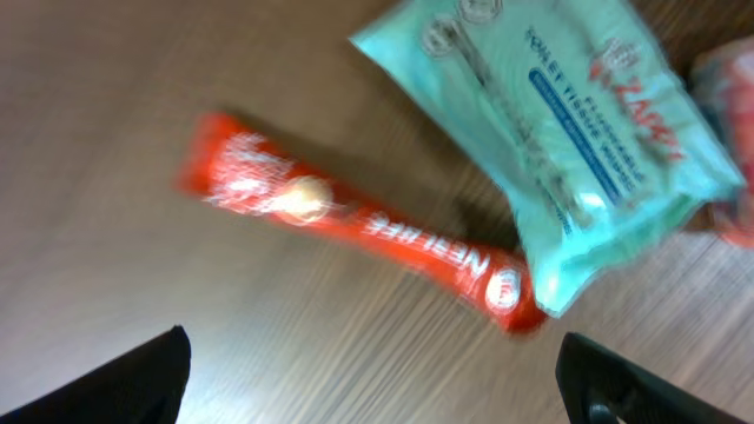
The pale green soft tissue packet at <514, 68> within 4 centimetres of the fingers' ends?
no
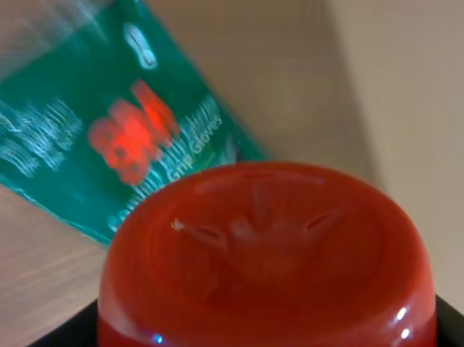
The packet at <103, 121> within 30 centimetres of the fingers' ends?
yes
